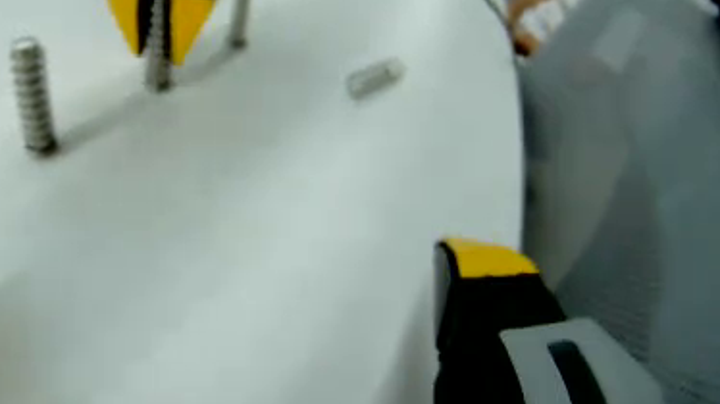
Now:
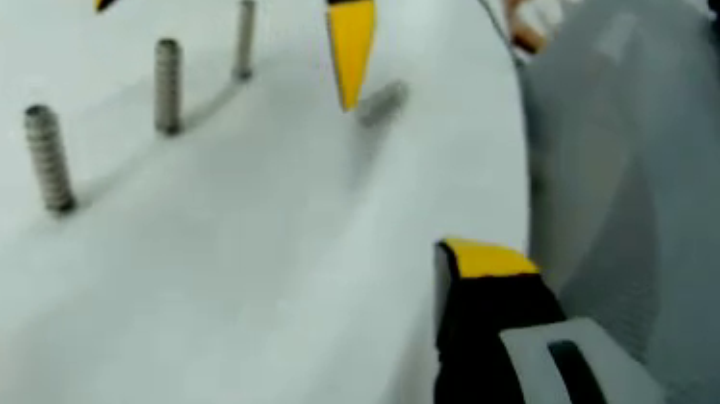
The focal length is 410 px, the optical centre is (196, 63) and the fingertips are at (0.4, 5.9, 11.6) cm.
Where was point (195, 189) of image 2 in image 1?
[180, 143]
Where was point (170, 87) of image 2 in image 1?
[162, 46]
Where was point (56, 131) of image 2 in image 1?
[42, 65]
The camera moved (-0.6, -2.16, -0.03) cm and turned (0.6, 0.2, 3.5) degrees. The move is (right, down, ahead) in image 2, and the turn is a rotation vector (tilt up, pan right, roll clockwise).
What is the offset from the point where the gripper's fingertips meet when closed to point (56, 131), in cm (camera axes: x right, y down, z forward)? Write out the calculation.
In image 1: (42, 65)
Lens distortion: small
Corrected for the turn = (42, 65) rotated by (-0.6, -0.2, -3.5) degrees = (41, 79)
Disparity in y = 79 - 131 = -52 px
Pixels from centre = 79 - 63 = 16 px
Depth = (focal length * move down - pixels from centre * move ahead) / disparity = (410 * (-2.16) - 16 * (-0.03)) / (-52) = (-885.6 - (-0.48)) / (-52) = -885.12 / (-52) = 17.0 cm
Right of the camera: about -6.1 cm
Down from the camera: about 3.0 cm
From the fingertips = (right, down, depth) - fingertips = (-6.1, 3.0, 17.0) - (0.4, 5.9, 11.6) = (-6.5, -2.9, 5.4) cm
Is that point where the fingertips would close? no
